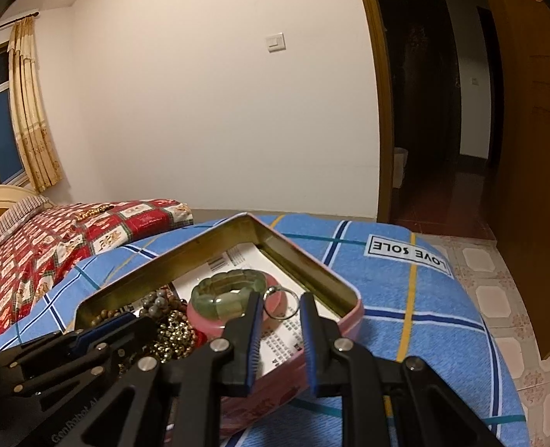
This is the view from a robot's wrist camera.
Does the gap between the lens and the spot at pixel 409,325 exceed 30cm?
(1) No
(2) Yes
1
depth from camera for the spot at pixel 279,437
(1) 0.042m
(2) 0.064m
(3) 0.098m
3
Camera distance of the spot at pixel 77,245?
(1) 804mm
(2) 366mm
2
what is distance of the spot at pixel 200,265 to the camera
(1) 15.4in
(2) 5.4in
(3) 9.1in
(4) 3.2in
3
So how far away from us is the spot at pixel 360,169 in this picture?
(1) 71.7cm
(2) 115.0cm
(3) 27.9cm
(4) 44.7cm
2
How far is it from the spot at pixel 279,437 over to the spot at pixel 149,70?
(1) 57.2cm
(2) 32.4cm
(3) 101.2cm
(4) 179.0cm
4
